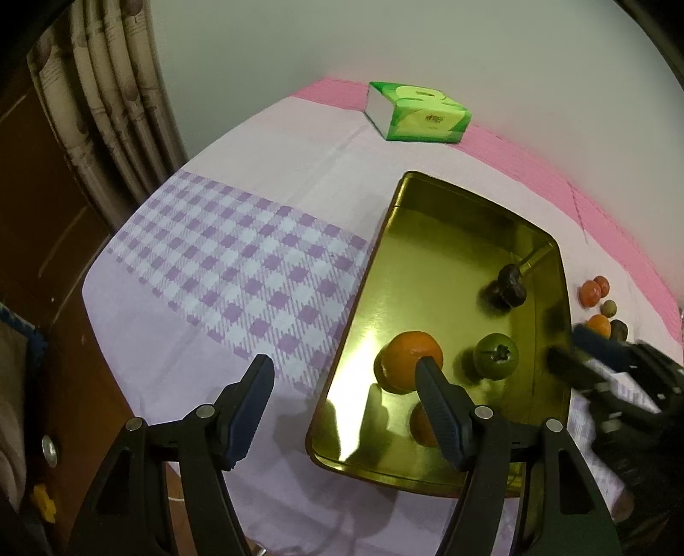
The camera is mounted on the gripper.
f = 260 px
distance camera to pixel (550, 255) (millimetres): 203
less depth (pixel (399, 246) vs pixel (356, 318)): pixel (356, 318)
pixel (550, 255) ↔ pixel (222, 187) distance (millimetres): 349
